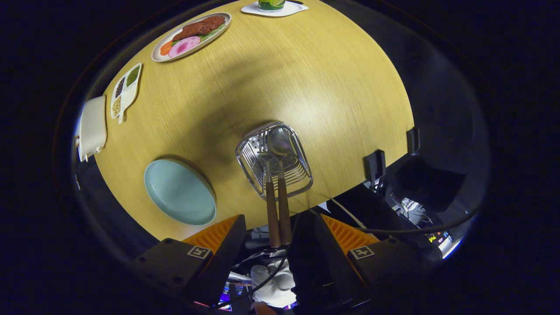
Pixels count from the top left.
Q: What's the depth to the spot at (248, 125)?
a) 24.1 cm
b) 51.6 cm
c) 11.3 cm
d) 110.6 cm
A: a
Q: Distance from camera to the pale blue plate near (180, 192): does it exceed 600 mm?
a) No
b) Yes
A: a
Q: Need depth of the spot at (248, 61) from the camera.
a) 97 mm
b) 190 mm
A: b
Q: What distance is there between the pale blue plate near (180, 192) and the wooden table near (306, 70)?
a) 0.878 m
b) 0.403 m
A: b
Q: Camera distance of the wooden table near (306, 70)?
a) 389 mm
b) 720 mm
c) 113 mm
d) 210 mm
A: d
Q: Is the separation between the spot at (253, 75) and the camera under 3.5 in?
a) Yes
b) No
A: b
